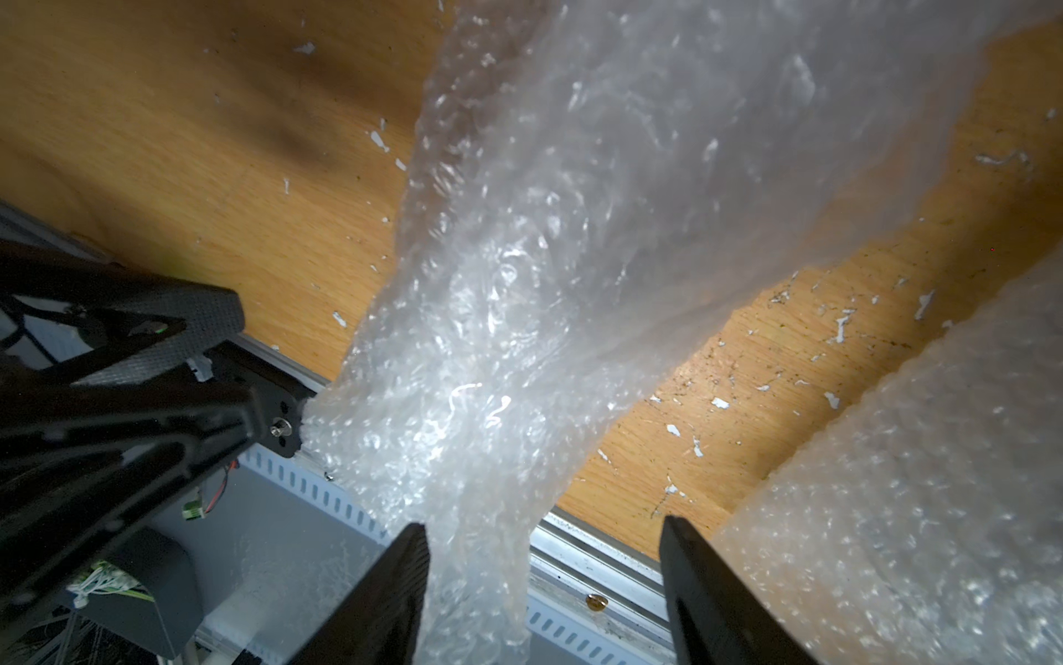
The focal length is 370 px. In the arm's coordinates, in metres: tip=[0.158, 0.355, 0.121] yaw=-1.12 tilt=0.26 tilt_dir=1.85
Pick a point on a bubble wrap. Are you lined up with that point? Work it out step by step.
Bubble wrap: at (894, 543)
Where the gripper would land: (593, 340)
Gap right in the image: about 0.112 m
Gap up in the image: about -0.028 m
Image right, in the arm's axes = (cos(yaw), sin(yaw)) = (cos(-1.12), sin(-1.12)) = (0.436, -0.900)
Image up, in the arm's axes = (-sin(yaw), cos(yaw)) = (0.900, 0.436)
Move = gap right * image right + gap up * image up = 0.112 * (0.436, -0.900) + (-0.028) * (0.900, 0.436) = (0.024, -0.113) m
Target = tip + move = (0.158, 0.355) + (0.024, -0.113) = (0.182, 0.242) m
Distance to move = sqrt(0.024^2 + (-0.113)^2) = 0.116 m
Lined up (within 0.02 m)? 0.116 >= 0.02, so no
